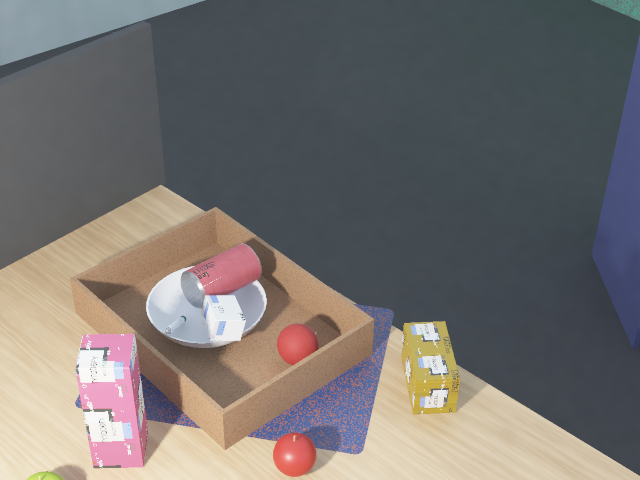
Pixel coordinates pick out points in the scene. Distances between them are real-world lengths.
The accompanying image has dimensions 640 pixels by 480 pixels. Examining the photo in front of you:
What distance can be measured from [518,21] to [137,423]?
3.218 metres

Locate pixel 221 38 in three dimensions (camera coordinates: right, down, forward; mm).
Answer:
(-387, -792, 4089)

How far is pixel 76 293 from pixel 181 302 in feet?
0.564

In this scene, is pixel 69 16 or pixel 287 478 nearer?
pixel 287 478

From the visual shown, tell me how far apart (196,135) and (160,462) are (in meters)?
2.150

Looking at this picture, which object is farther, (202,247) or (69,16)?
(69,16)

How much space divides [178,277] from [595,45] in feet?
9.193

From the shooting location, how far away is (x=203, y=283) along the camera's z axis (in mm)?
1632

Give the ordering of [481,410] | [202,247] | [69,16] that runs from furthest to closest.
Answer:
[69,16] > [202,247] > [481,410]

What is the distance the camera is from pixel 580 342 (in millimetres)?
2733

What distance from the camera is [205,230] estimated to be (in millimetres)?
1852

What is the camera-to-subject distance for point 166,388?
1.575 m

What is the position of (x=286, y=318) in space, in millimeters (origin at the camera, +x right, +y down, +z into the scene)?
(-56, 130, 1728)

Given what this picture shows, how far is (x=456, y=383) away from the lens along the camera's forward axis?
5.021 feet

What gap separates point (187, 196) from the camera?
127.42 inches

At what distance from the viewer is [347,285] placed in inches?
114.40

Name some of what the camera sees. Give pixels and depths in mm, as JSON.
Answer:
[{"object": "box", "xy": [430, 368], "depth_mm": 1539}]

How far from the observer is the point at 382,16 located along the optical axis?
4.262 meters
